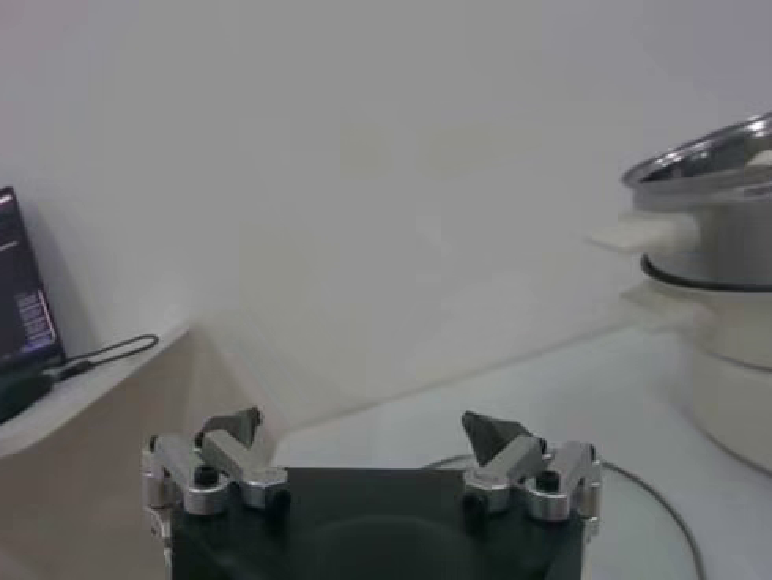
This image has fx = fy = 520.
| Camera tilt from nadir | 77° |
